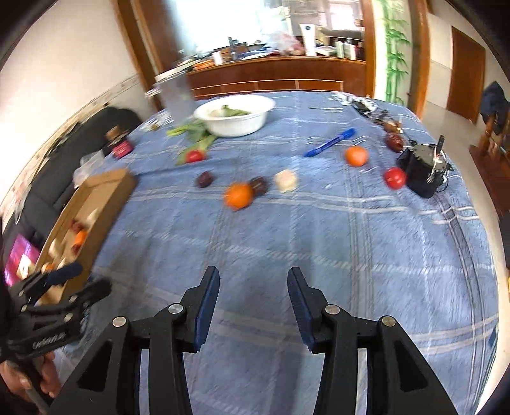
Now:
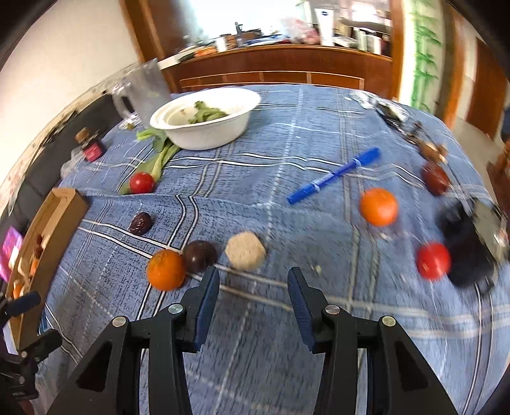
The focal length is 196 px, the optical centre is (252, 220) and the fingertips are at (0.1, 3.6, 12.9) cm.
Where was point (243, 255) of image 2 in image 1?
[287, 179]
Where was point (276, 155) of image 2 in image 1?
[290, 136]
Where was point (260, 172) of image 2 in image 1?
[282, 146]
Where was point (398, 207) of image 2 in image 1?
[367, 155]
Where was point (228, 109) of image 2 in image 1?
[249, 110]
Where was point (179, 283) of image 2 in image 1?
[247, 204]
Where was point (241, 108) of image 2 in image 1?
[260, 109]
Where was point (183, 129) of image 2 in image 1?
[223, 121]
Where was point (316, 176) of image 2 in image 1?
[318, 146]
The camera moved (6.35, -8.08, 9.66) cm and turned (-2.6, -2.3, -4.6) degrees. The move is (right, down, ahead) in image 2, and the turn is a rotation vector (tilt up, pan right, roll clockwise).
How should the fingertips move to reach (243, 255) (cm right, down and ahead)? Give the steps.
Same point in image 1: (287, 179)
Lens distortion: small
Without the rotation = (287, 179) rotated by (2.6, 2.3, 4.6) degrees = (299, 173)
Parallax in y = 173 - 255 = -82 px
Pixels from centre = 173 - 220 = -47 px
Depth = (focal length * move down - pixels from centre * move ahead) / parallax = (196 * (-8.08) - (-47) * 9.66) / (-82) = (-1583.68 - (-454.02)) / (-82) = -1129.66 / (-82) = 13.8 cm
Right of the camera = (x - centre x) * depth / focal length = (243 - 252) * 13.8 / 196 = -0.6 cm
Down from the camera = (y - centre y) * depth / focal length = (255 - 220) * 13.8 / 196 = 2.5 cm
From the fingertips = (right, down, depth) - fingertips = (-0.6, 2.5, 13.8) - (0.1, 3.6, 12.9) = (-0.7, -1.1, 0.9) cm
Would the fingertips close on that exact spot? maybe
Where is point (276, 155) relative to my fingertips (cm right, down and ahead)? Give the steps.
Same point in image 1: (290, 136)
Lens distortion: too large to triangulate
Estimated depth ≈ 21.4 cm
Right of the camera ≈ 2.8 cm
Down from the camera ≈ -7.4 cm
From the fingertips = (right, down, depth) - fingertips = (2.8, -7.4, 21.4) - (0.1, 3.6, 12.9) = (2.7, -11.0, 8.5) cm
Would the fingertips close on that exact spot? no
